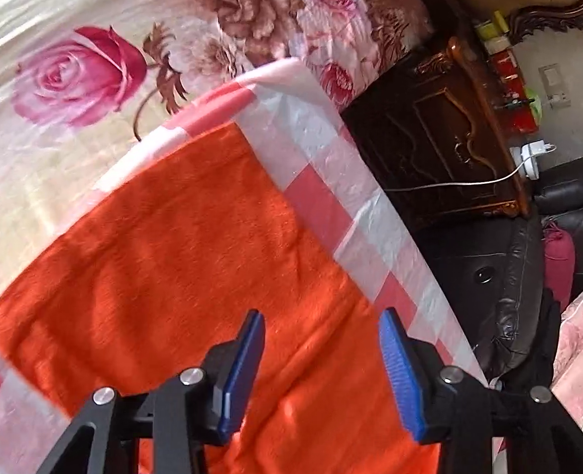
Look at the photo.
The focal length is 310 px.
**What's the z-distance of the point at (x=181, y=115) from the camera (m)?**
Judging by eye, the point at (x=181, y=115) is 0.176 meters from the camera.

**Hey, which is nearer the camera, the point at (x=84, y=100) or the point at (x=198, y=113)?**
Of the point at (x=198, y=113) and the point at (x=84, y=100), the one nearer the lens is the point at (x=198, y=113).

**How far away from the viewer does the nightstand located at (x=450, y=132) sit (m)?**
The depth of the nightstand located at (x=450, y=132) is 0.710 meters.

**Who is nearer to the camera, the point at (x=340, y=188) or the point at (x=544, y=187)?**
In the comparison between the point at (x=340, y=188) and the point at (x=544, y=187), the closer to the camera is the point at (x=340, y=188).

